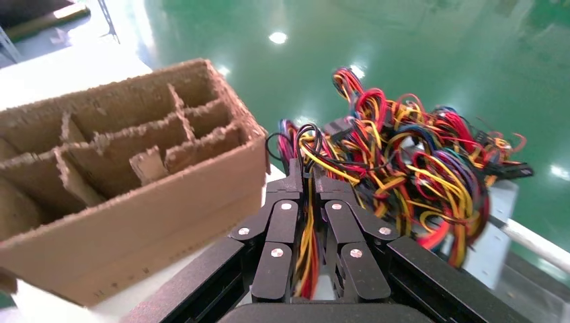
Camera distance of the surface at (x=335, y=108)? Roughly is fine. Say it as you would aloud. -> seven feet
how far the surface at (x=335, y=108) from the surface at (x=91, y=30)
Roughly is fine. Say it as you would aloud. -> five feet
Give me the range from the camera to the surface at (x=554, y=39). Roughly is fine. Say it as you would aloud. -> seven feet
Is the surface at (x=179, y=75) or the surface at (x=304, y=100) the nearer one? -> the surface at (x=179, y=75)
the surface at (x=47, y=204) or the surface at (x=91, y=30) nearer to camera -> the surface at (x=47, y=204)
